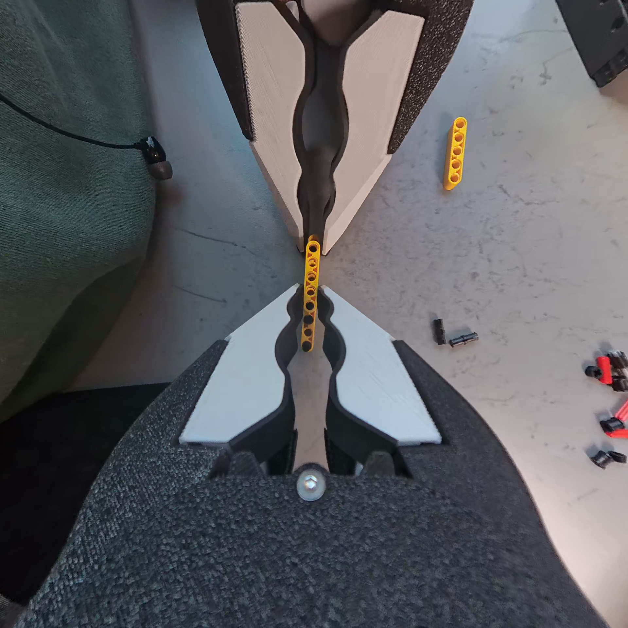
- Figure out whether the point at (x=528, y=384) or the point at (x=305, y=8) is nearer the camera.
= point at (x=305, y=8)
- Next, the distance between the point at (x=411, y=131) and the point at (x=220, y=263). I need it in centimetres. Digits only.
= 14.7
- What's the z-distance of the point at (x=528, y=227) from the camera? I need it in centimetres. Digits only.
= 16.4
- Distance between the point at (x=528, y=384) and the point at (x=305, y=8) please
I need it in centimetres. Digits only.
= 22.2
- Hey, which is nearer the camera, the point at (x=218, y=309) or the point at (x=200, y=409)?
= point at (x=200, y=409)
- Quick check: how far is the point at (x=200, y=409) from the point at (x=218, y=309)? I need it in centimetres. Digits only.
= 10.9
